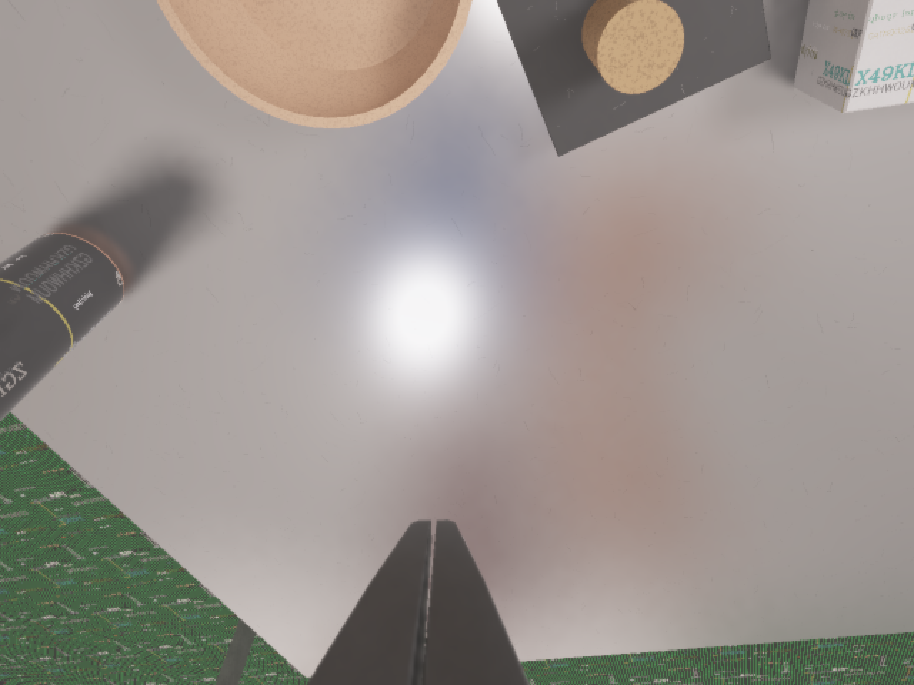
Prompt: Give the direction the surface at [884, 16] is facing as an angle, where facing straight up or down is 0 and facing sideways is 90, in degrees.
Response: 0

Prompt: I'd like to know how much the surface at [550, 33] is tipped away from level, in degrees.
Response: 0

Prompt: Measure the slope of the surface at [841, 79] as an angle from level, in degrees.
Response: 90

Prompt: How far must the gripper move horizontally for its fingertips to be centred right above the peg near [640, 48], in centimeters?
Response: 8.0

